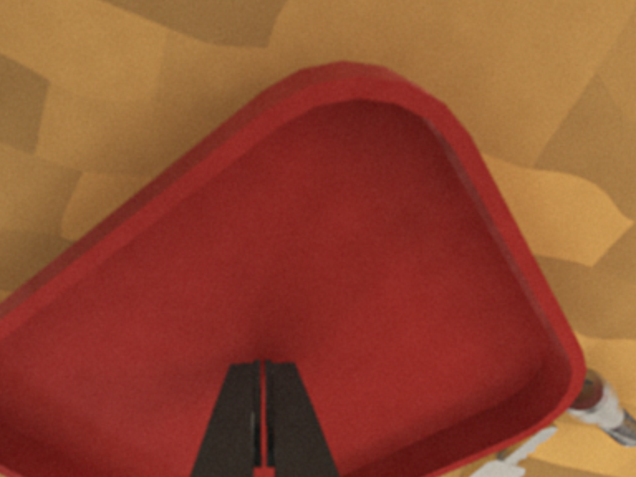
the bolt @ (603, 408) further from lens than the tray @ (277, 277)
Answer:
yes
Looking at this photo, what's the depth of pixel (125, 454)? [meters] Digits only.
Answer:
0.145
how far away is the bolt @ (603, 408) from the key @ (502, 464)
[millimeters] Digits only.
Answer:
48
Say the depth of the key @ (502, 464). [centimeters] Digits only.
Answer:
17.3
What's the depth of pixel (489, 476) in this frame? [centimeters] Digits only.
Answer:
17.6
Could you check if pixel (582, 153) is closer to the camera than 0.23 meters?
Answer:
yes
